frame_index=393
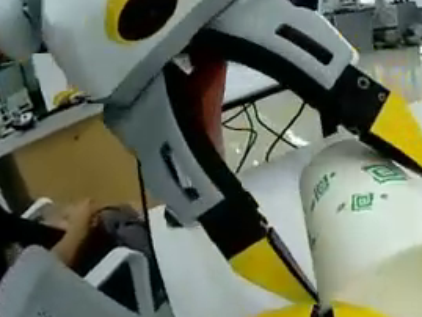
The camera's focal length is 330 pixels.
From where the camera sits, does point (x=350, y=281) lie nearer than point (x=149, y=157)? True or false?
true
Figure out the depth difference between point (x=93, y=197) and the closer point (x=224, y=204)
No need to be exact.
about 1610 millimetres
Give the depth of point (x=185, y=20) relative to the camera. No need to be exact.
about 110 millimetres
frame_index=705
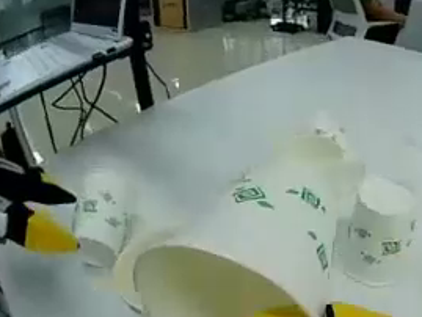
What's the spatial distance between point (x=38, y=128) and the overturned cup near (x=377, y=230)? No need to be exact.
about 2594 millimetres
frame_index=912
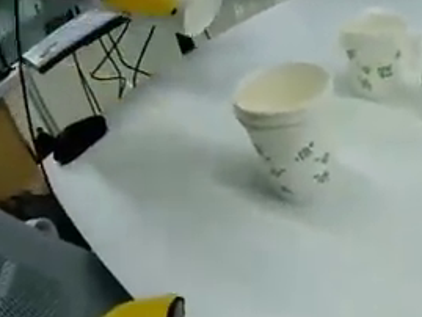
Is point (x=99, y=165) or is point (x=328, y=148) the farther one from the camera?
point (x=99, y=165)
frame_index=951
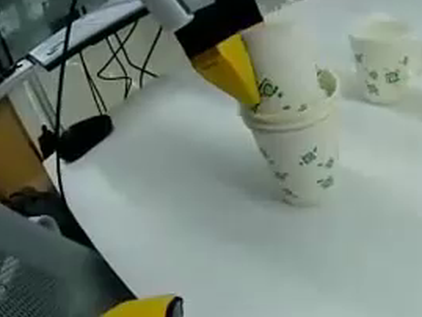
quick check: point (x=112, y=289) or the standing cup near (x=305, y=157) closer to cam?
the standing cup near (x=305, y=157)
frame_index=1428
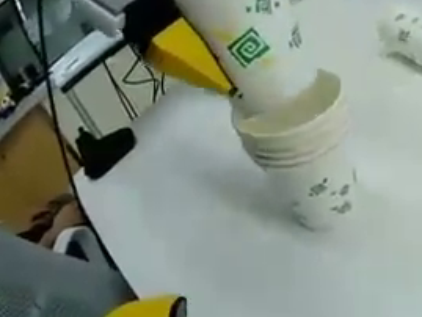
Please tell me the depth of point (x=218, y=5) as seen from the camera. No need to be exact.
about 145 millimetres
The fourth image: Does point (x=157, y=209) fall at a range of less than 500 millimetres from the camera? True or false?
true
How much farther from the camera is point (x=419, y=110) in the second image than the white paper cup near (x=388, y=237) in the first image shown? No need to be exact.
451 millimetres
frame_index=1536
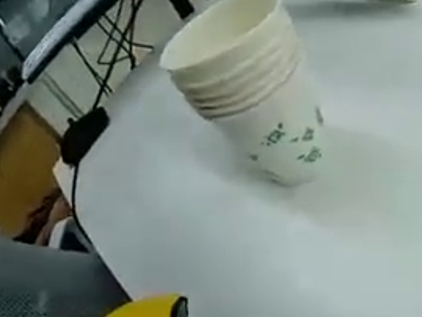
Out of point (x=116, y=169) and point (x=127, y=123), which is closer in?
point (x=116, y=169)
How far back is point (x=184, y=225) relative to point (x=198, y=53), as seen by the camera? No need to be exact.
about 67 millimetres
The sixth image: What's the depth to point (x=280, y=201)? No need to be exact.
about 225 millimetres
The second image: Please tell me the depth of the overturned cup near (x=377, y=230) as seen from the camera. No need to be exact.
about 238 millimetres
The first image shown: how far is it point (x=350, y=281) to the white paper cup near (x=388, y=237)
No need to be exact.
about 19 millimetres
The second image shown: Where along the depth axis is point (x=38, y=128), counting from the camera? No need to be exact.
about 2325 millimetres
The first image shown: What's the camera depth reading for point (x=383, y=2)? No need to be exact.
about 4175 millimetres
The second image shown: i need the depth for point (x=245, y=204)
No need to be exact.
about 123 millimetres
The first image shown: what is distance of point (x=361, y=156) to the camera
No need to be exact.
about 138 millimetres
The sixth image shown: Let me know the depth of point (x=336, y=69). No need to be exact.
about 275 millimetres
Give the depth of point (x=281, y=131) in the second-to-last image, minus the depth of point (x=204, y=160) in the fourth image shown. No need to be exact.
-185 millimetres
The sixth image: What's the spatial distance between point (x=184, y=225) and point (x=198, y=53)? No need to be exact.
about 136 millimetres
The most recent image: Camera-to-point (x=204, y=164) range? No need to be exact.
about 296 millimetres
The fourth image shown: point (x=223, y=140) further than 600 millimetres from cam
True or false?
false
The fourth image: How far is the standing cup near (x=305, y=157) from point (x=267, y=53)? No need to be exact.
about 79 millimetres
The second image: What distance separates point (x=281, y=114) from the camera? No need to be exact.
about 584 millimetres
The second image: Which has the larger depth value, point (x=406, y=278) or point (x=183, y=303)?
point (x=406, y=278)
